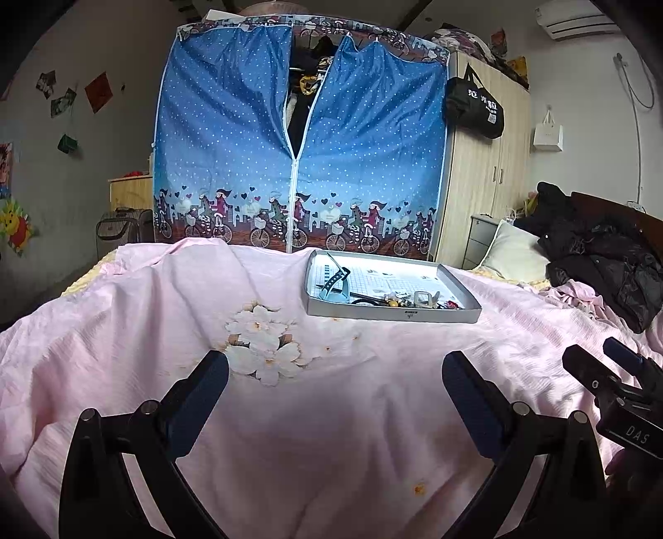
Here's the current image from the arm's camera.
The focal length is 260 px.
Of pixel (400, 251) and pixel (270, 324), the camera is closer to pixel (270, 324).
Of pixel (369, 461) and pixel (197, 265), the camera is closer to pixel (369, 461).
Of pixel (165, 186) and pixel (259, 334), the camera is closer to pixel (259, 334).
